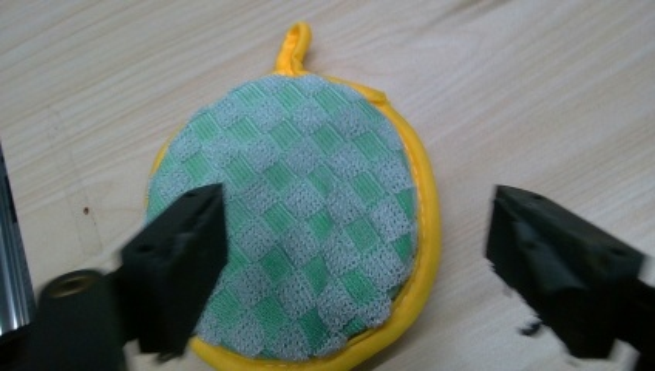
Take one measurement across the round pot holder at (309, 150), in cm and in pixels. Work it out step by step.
Actual span ~ 11.1 cm
Edges: (193, 115), (393, 340)
Span in pixels = sqrt((393 - 193)**2 + (340 - 115)**2) = 301 px
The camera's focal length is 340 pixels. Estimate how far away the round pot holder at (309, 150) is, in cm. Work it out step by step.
Distance = focal length * actual span / span in pixels = 340 * 11.1 / 301 = 12.5 cm
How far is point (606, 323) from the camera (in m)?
0.061
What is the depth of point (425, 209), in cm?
12.4
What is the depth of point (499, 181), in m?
0.143
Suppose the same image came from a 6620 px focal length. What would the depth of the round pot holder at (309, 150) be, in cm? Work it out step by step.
Distance = focal length * actual span / span in pixels = 6620 * 11.1 / 301 = 244.1 cm
